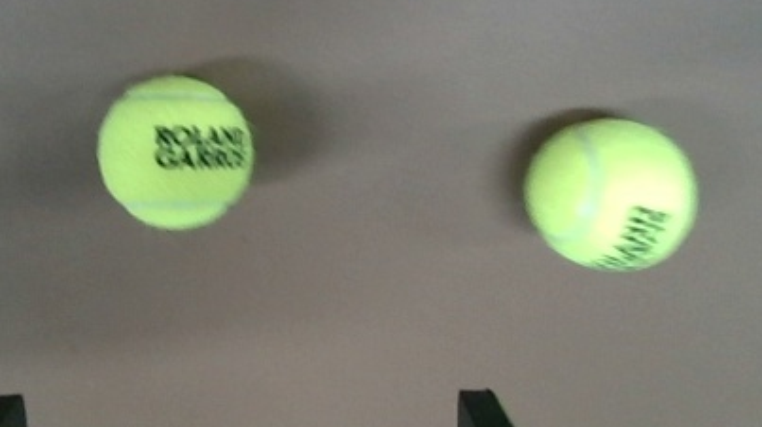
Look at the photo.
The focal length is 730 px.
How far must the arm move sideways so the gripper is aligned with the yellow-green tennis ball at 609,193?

About 14.4 centimeters to the right.

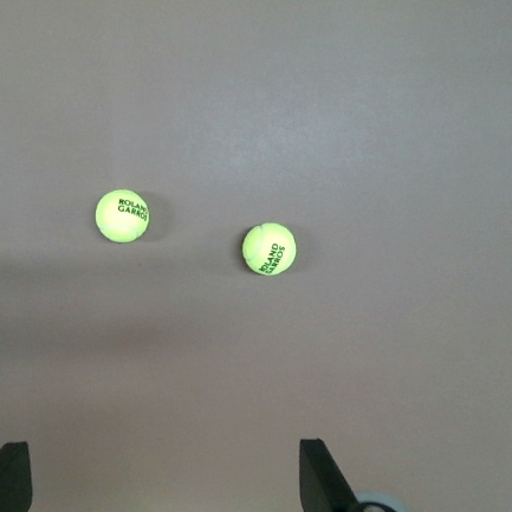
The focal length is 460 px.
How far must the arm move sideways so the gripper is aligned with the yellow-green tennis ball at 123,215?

About 7.4 centimeters to the left.

